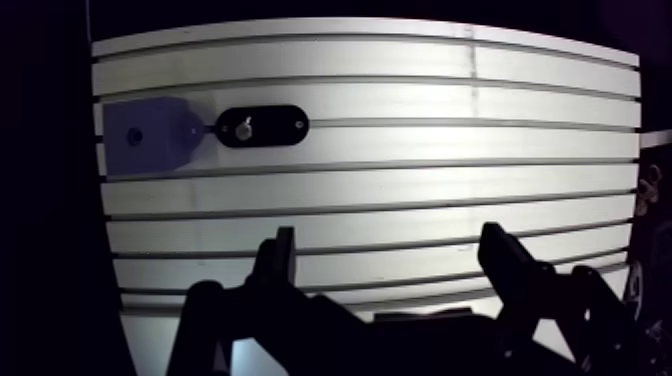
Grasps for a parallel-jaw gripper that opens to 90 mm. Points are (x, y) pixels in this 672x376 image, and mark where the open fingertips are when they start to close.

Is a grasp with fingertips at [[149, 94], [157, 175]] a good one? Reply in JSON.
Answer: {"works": true}

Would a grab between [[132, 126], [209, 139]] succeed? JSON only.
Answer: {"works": false, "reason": "finger_hits_object"}

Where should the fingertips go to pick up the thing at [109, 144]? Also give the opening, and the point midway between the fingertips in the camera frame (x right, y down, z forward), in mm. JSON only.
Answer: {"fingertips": [[152, 93], [158, 176]], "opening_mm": 90, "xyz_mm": [-178, -61, 380]}

